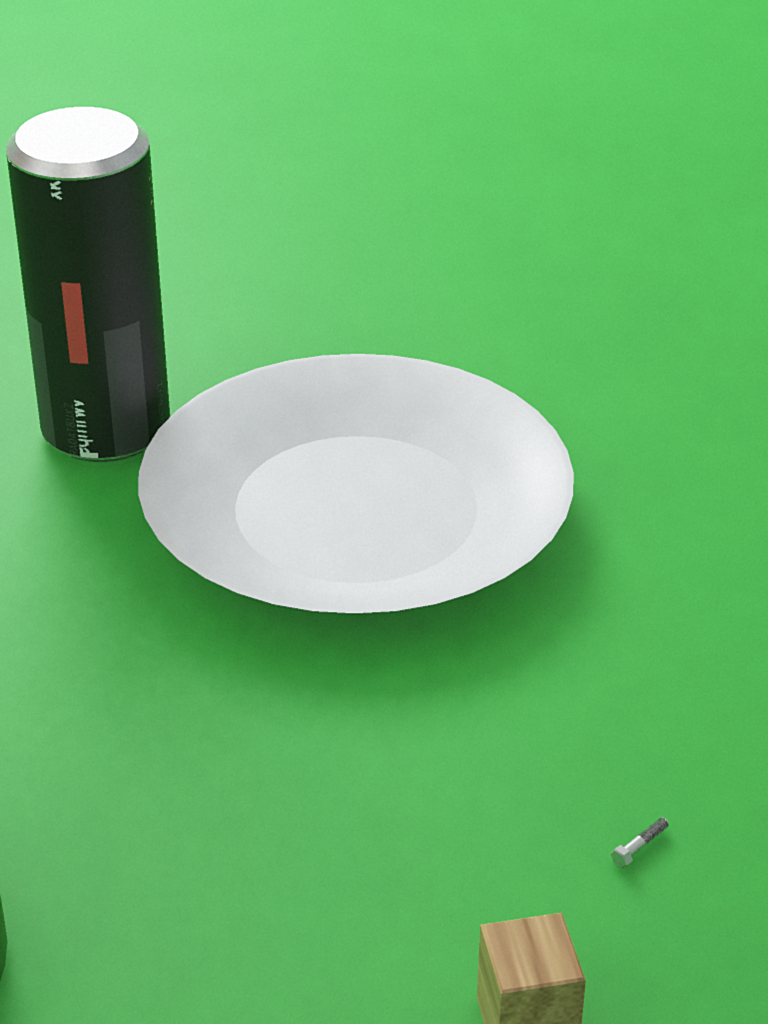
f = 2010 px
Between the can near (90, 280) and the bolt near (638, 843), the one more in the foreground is the bolt.
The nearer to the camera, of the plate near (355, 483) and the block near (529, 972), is the block.
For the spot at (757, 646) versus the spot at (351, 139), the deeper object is the spot at (351, 139).
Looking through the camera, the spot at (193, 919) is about 61.8 cm away.
